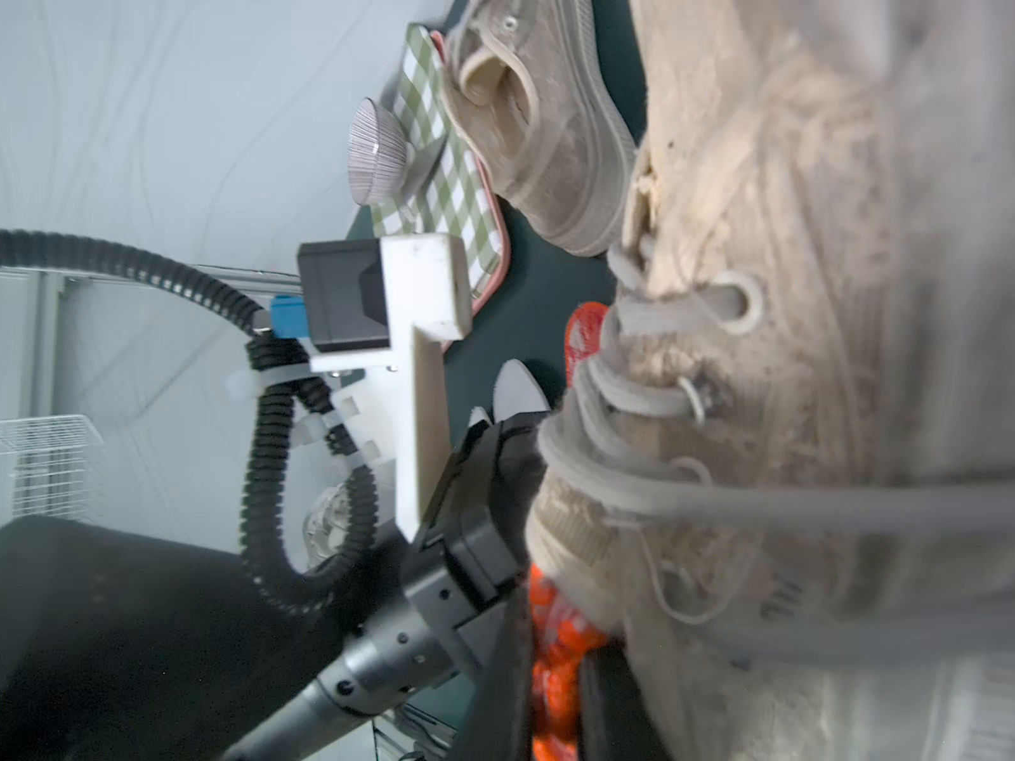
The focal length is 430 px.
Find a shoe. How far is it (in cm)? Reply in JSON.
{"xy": [532, 112], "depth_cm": 23.8}
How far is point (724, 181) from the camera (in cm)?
6.3
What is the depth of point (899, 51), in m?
0.052
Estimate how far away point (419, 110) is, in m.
0.487
